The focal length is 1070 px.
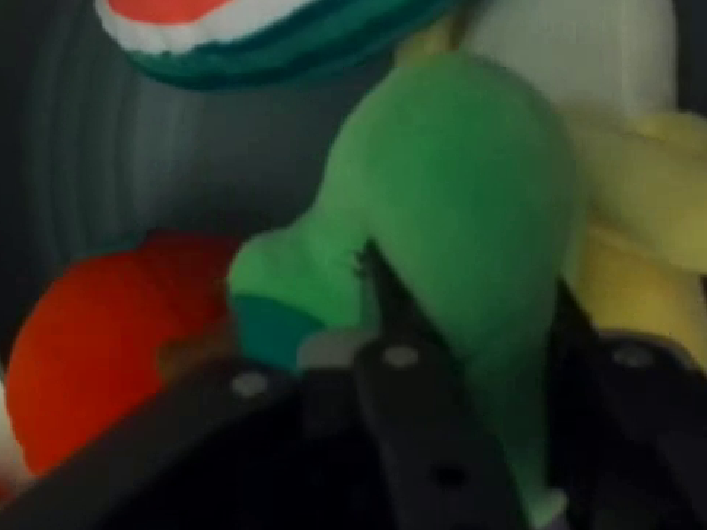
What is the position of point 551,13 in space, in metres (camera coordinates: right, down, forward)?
(0.041, -0.053, 0.224)

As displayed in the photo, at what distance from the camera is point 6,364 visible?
0.880 ft

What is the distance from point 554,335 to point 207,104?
155 millimetres

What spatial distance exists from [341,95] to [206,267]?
0.213 ft

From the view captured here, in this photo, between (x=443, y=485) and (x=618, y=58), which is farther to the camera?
(x=618, y=58)

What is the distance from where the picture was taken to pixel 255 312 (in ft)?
0.60

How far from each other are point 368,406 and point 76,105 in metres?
0.18

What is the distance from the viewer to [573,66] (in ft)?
0.73

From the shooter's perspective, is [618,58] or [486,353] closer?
[486,353]

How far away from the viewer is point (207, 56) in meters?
0.23

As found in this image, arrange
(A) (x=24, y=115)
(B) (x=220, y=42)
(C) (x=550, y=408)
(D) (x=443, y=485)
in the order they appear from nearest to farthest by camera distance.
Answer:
(D) (x=443, y=485), (C) (x=550, y=408), (B) (x=220, y=42), (A) (x=24, y=115)

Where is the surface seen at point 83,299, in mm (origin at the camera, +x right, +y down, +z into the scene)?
(-60, 8, 233)

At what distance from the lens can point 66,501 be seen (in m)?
0.10

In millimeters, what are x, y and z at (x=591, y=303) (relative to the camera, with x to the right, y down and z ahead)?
(43, 7, 201)

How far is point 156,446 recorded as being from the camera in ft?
0.36

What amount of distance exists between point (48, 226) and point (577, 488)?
181 mm

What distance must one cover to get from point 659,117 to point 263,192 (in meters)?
0.11

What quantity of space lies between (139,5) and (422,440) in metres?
0.15

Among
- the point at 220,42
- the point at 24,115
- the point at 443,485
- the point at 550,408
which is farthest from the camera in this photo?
the point at 24,115

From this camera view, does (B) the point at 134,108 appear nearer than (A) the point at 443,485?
No

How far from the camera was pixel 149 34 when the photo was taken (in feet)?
0.75

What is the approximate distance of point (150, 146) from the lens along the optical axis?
27.8 cm

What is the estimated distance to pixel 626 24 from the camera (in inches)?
8.88
